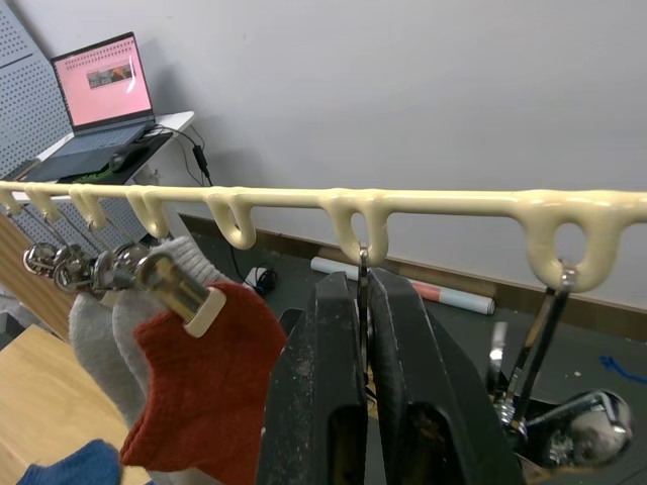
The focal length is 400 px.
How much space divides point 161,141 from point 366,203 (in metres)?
1.01

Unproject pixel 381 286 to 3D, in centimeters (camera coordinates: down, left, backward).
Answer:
(1.0, -1.2, -8.6)

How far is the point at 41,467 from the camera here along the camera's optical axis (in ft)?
1.17

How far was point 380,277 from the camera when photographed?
9.0cm

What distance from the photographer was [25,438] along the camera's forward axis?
0.40 meters

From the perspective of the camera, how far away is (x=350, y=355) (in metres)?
0.07

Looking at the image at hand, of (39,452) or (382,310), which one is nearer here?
(382,310)

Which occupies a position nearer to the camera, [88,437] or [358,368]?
[358,368]

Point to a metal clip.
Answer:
[362,265]

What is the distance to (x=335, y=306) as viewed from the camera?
0.256 ft

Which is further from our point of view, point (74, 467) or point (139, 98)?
point (139, 98)

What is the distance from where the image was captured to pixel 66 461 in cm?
35.3

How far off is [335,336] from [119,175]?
0.99 m

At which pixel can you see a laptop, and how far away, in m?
[102, 86], 1.118 m

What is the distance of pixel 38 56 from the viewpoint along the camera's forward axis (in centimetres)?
132.8

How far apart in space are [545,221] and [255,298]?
109mm

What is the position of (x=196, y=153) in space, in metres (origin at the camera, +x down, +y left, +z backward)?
(-0.227, 0.330, -1.024)

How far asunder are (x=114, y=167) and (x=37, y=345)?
0.54 m

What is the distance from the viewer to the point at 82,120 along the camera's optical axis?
3.826 ft
